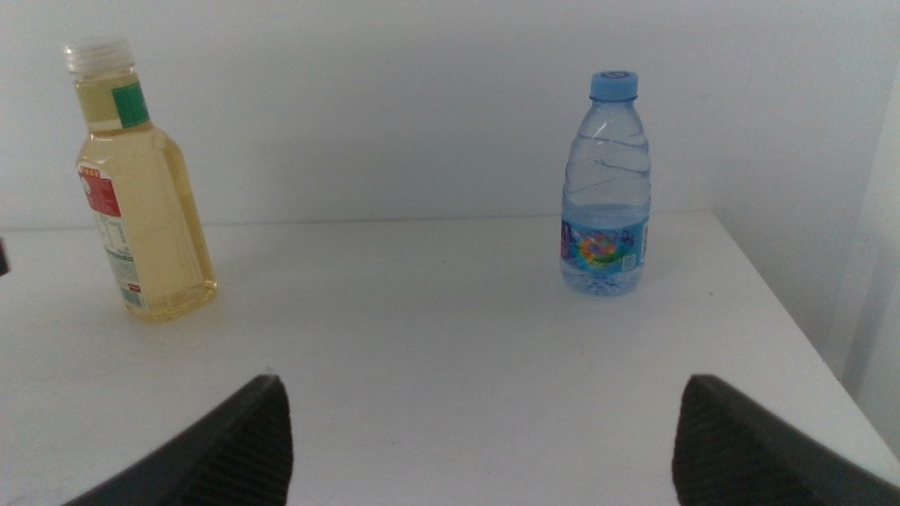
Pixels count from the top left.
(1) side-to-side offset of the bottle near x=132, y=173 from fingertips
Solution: Centering the tool tip on the bottle near x=132, y=173 calls for a sideways translation of 22.8 centimetres left.
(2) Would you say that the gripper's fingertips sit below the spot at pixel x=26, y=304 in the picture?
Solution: Yes.
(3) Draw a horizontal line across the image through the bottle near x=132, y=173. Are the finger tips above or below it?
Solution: The finger tips appear below the bottle near x=132, y=173 in the image.
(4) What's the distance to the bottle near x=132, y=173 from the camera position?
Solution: The picture puts the bottle near x=132, y=173 at a depth of 44.4 centimetres.
